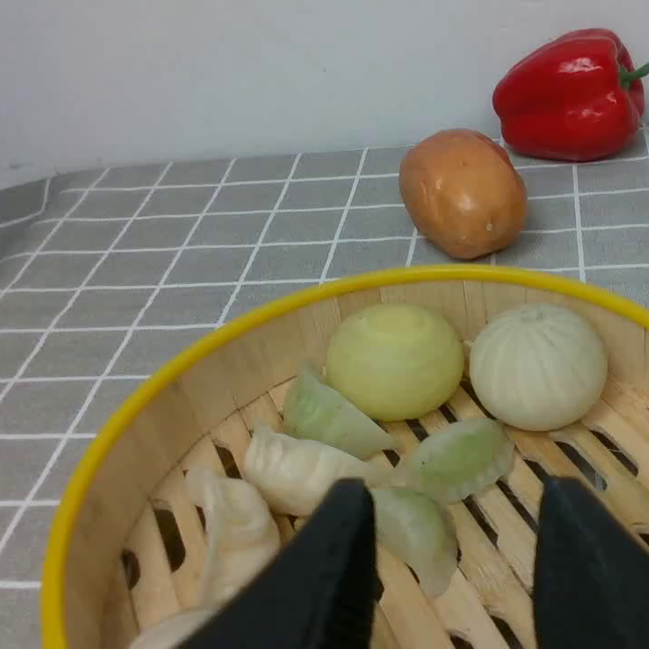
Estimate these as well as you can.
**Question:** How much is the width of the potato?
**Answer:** 6.0 centimetres

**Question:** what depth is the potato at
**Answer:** 40.9 centimetres

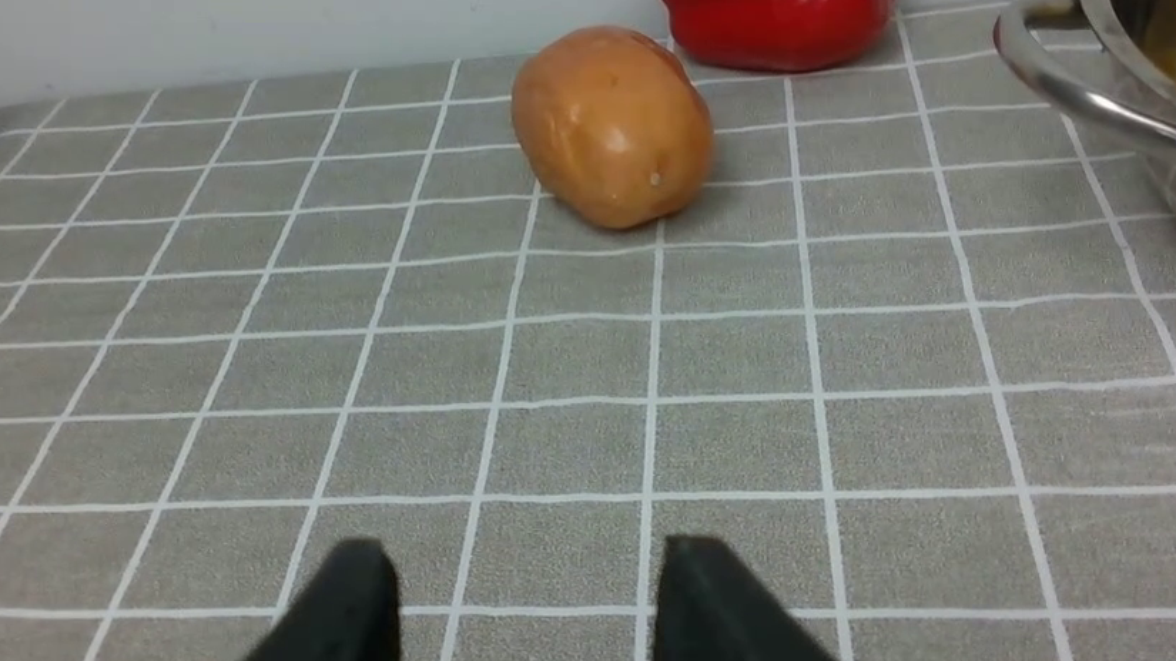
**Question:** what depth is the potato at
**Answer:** 41.3 centimetres

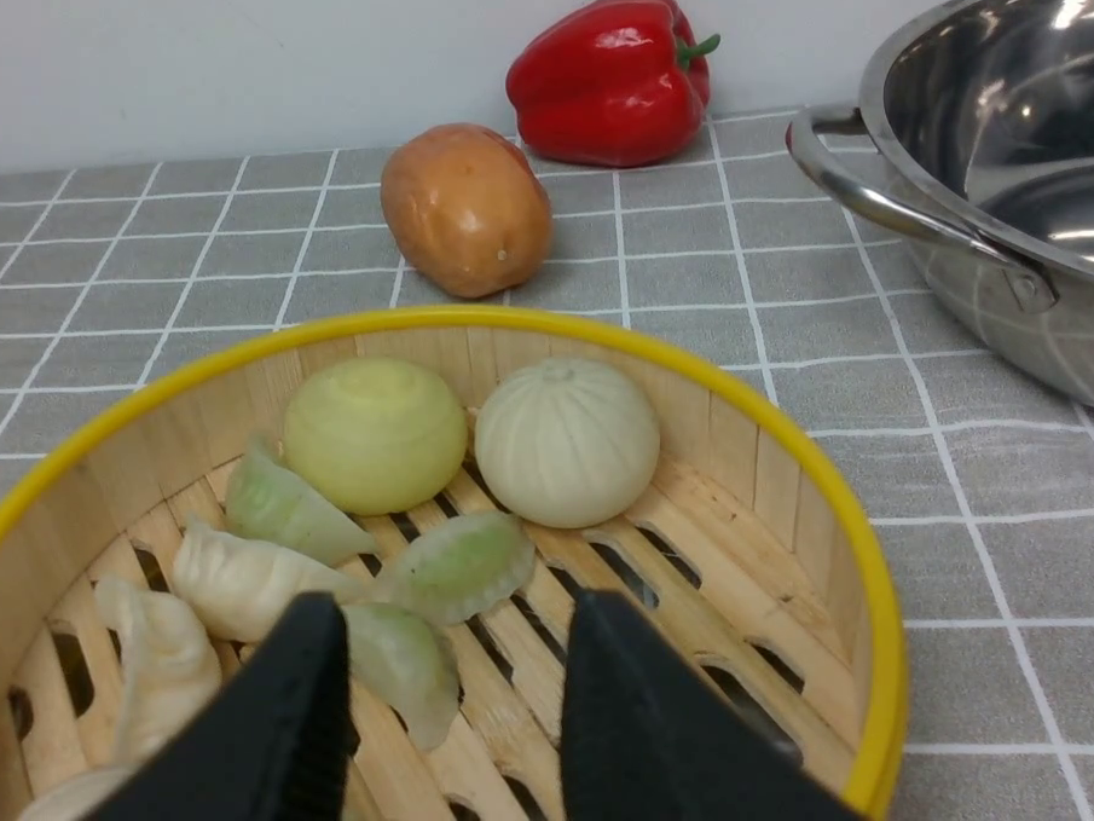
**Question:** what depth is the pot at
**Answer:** 45.0 centimetres

